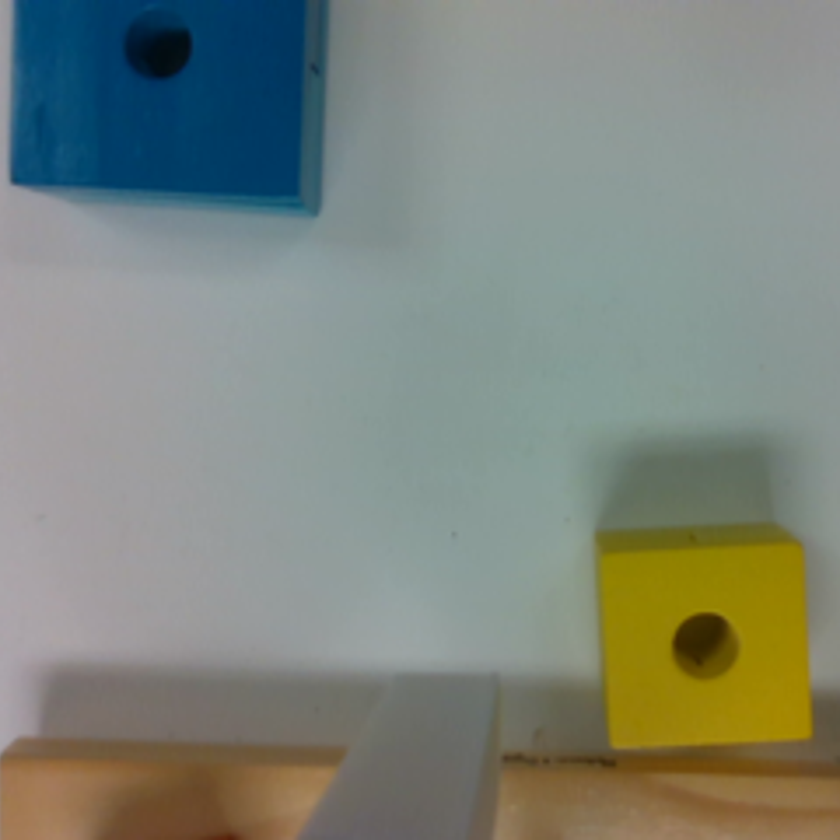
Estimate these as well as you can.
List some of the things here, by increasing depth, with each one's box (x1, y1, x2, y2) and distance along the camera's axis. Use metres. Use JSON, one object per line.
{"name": "blue block", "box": [10, 0, 326, 214], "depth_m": 0.257}
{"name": "yellow cube", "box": [598, 525, 812, 749], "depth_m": 0.283}

